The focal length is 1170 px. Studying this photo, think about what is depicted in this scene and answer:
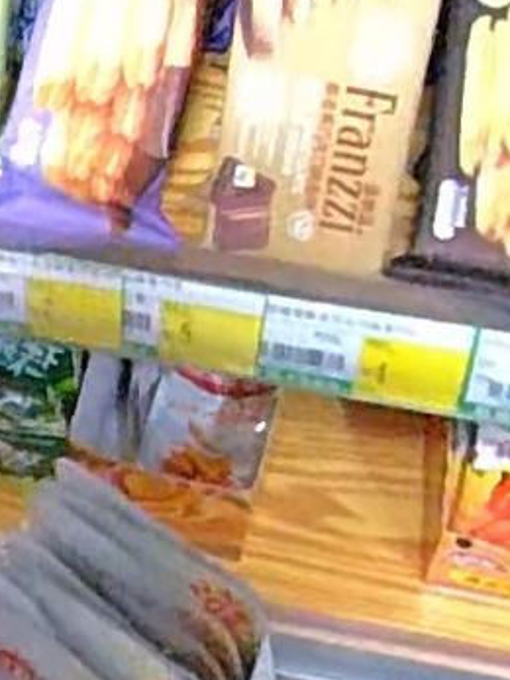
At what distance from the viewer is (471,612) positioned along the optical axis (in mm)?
638

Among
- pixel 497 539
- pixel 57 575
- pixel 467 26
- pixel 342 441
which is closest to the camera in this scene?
pixel 57 575

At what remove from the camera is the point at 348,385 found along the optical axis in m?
0.419

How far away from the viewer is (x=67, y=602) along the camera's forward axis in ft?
0.911

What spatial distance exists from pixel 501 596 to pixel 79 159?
352 mm

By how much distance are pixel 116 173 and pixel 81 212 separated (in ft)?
0.061

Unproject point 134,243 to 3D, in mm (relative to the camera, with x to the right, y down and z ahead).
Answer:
(-42, -33, 399)

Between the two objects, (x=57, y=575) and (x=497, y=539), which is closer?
(x=57, y=575)

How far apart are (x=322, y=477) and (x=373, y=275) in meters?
0.309

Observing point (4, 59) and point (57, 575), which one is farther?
point (4, 59)

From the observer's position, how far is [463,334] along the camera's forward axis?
401mm

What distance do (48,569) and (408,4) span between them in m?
0.200

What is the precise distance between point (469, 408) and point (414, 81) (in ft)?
0.388

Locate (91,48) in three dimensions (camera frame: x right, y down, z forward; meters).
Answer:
(-0.057, -0.103, 0.401)

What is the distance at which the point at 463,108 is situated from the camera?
397mm

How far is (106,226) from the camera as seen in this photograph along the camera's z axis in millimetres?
400

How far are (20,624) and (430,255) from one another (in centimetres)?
18.7

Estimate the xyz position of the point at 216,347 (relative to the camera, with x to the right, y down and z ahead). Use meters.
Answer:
(-0.014, 0.003, 0.416)

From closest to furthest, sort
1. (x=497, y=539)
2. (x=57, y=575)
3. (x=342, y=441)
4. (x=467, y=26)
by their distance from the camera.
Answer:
(x=57, y=575) < (x=467, y=26) < (x=497, y=539) < (x=342, y=441)

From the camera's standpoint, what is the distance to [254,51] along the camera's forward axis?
1.212 ft

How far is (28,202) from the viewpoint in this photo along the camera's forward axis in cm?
40.4

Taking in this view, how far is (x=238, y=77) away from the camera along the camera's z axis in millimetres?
371
